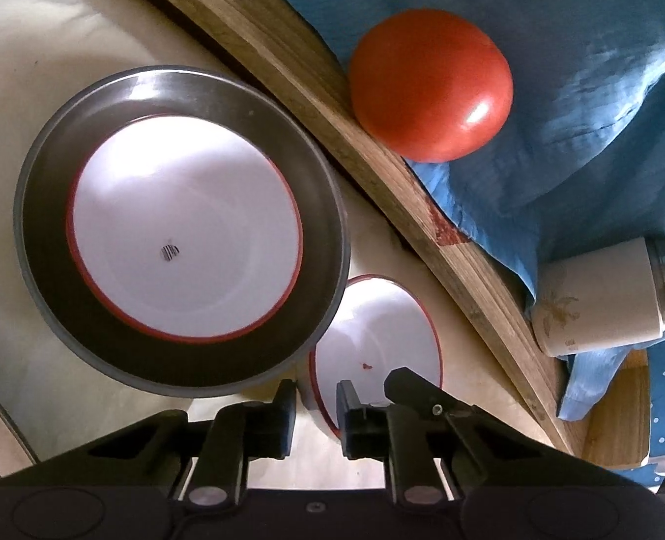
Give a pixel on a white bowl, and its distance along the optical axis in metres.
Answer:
(185, 229), 0.140 metres

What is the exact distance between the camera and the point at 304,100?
5.60 inches

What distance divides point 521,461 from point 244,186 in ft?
0.446

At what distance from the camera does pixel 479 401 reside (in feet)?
0.743

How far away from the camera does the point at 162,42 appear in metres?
0.167

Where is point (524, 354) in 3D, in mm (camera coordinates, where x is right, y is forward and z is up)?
(122, 205, -51)

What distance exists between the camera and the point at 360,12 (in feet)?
0.525

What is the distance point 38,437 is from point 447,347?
22.7 centimetres

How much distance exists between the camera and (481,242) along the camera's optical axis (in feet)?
0.595

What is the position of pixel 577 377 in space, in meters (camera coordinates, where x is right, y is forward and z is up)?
(0.192, 0.231, -0.079)

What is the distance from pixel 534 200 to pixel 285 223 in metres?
0.160

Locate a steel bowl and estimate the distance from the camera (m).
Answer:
(67, 307), 0.083 m

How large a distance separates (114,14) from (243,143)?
0.454 feet

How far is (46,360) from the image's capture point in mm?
105

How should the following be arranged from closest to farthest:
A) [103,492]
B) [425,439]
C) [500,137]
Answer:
[103,492]
[425,439]
[500,137]

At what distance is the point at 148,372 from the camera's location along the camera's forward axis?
93mm

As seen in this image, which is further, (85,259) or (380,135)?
(380,135)

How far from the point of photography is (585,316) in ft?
0.615

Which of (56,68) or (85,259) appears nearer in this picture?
(85,259)
